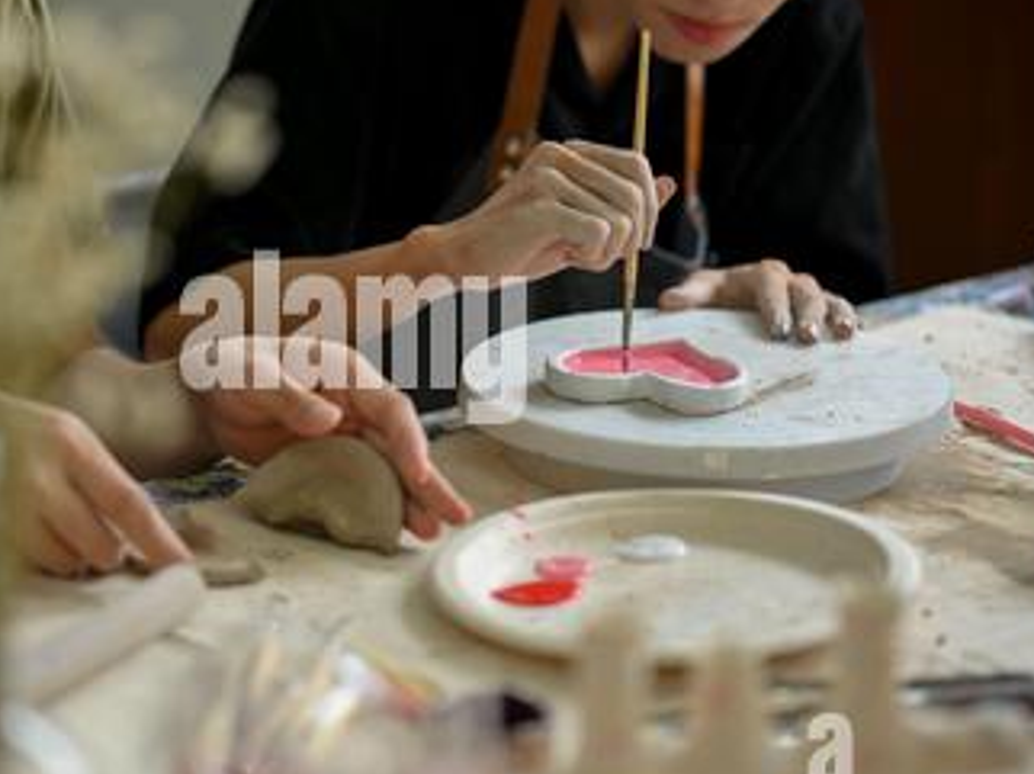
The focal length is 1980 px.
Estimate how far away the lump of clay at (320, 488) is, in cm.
118.3
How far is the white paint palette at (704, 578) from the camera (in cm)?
110.2
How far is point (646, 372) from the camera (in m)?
1.317
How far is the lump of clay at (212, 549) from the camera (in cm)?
114.8
